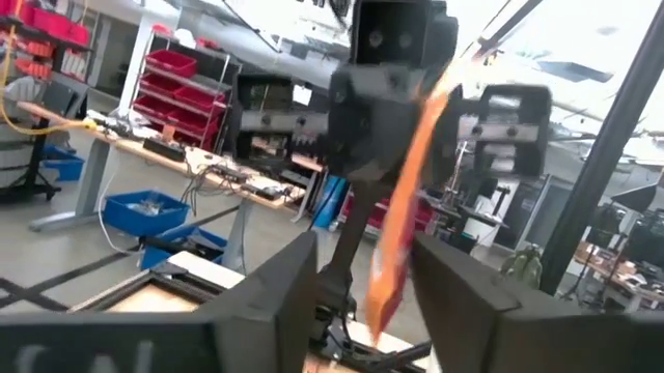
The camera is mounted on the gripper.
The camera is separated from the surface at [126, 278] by 213.3 cm.
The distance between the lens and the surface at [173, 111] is 488.3 cm.
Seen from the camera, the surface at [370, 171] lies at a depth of 16.9 cm.
